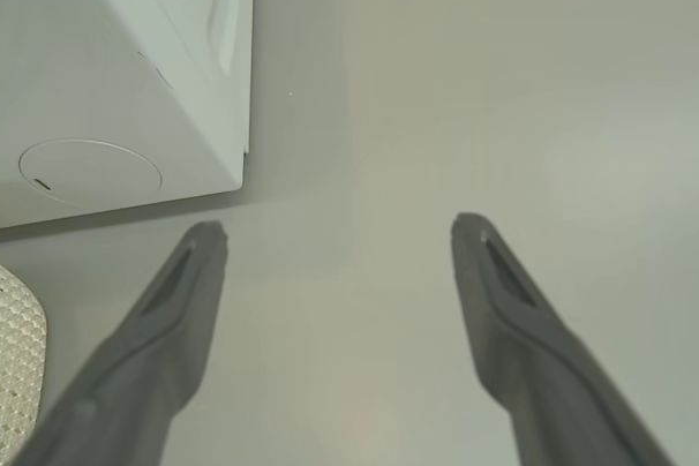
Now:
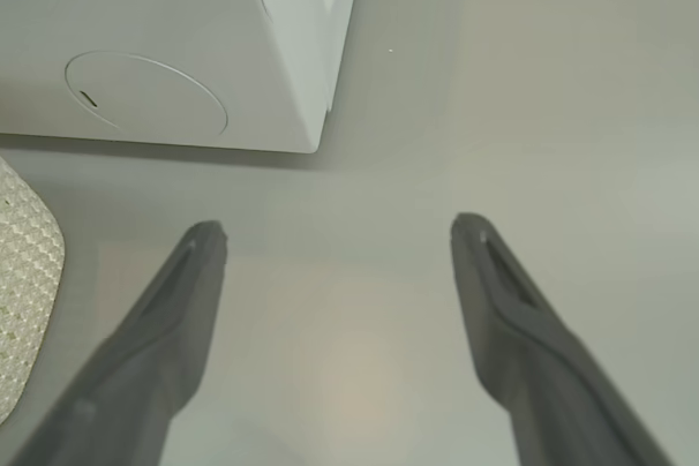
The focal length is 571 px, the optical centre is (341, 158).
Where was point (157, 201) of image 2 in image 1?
[118, 259]
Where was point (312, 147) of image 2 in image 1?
[237, 184]
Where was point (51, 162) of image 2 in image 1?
[19, 248]
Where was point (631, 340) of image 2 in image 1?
hidden
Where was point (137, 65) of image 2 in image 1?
[77, 146]
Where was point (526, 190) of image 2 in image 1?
[415, 181]
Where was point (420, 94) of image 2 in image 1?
[320, 123]
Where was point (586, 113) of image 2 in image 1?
[452, 110]
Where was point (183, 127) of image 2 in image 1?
[127, 191]
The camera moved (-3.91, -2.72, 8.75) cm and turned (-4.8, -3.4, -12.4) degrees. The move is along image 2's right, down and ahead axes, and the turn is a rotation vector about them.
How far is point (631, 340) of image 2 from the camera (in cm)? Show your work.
In image 1: hidden, so can't triangulate
Depth ≈ 34.8 cm
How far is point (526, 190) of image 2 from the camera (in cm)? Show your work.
In image 1: (415, 181)
Lens distortion: small
With the camera's turn undone = (415, 181) rotated by (4.8, 3.4, 12.4) degrees = (448, 153)
Shift in x = 448 − 526 = -78 px
Pixels from centre = 448 − 341 = 107 px
Depth = (focal length × move right − pixels from centre × move ahead) / shift = (571 × (-3.91) − 107 × 8.75) / (-78) = (-2232.61 − 936.25) / (-78) = -3168.86 / (-78) = 40.6 cm
